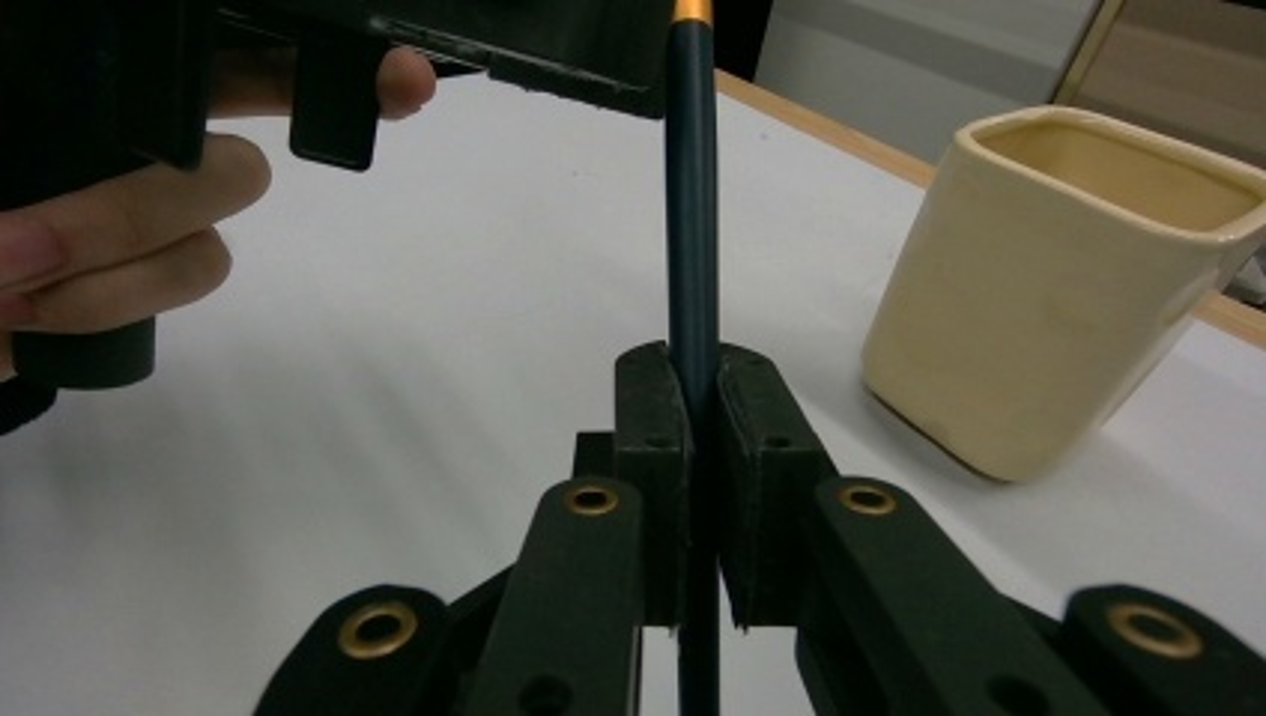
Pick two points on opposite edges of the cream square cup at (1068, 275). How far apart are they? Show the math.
Physical span ≈ 13.4 cm
Edge pixels: (984, 473), (1134, 125)
Span in the image = √((1134 - 984)² + (473 - 125)²) = 379 px
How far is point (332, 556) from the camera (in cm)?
19.4
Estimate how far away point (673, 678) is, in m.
0.18
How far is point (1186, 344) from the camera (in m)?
0.32
